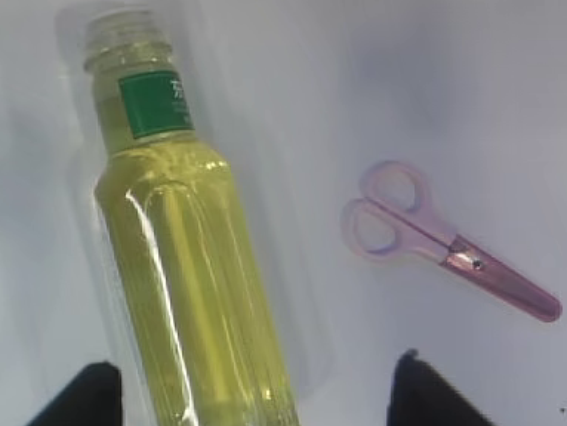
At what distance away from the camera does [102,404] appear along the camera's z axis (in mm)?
102

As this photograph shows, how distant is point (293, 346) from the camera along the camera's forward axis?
364 millimetres

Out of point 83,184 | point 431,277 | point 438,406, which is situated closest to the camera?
point 438,406

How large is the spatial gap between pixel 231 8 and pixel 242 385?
0.190 m

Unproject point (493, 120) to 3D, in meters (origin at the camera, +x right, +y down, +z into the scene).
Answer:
(0.111, -0.049, 0.394)

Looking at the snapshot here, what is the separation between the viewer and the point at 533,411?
0.386m

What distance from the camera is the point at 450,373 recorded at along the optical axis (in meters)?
0.379

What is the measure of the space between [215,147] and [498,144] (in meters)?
0.150

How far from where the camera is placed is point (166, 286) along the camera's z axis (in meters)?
0.299

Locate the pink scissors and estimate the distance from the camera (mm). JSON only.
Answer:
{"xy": [443, 246], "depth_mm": 380}

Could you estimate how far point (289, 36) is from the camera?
377 mm

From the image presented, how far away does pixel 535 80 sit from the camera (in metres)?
0.401

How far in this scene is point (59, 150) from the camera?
350 mm

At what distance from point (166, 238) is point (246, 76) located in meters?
0.110

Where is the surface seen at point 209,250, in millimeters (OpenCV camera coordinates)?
(-32, 16, 310)

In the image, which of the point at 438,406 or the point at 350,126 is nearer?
the point at 438,406

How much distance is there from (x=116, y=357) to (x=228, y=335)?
73 mm
